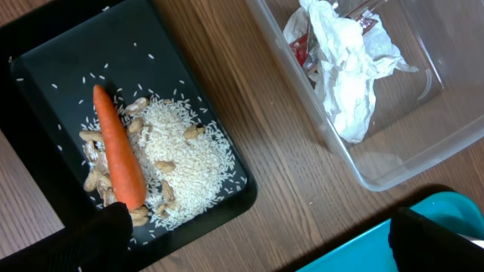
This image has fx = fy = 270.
left/right distance from the fingertips to the teal tray seen at (449, 209)
Use millimeters.
232 millimeters right

Tell me the end-effector-frame translation to the black tray seen at (57, 45). Use millimeters.
220 millimeters left, then 18 millimeters up, then 226 millimeters forward

Please report the distance between the lens and the teal tray seen at (449, 209). Use millimeters.
333 millimeters

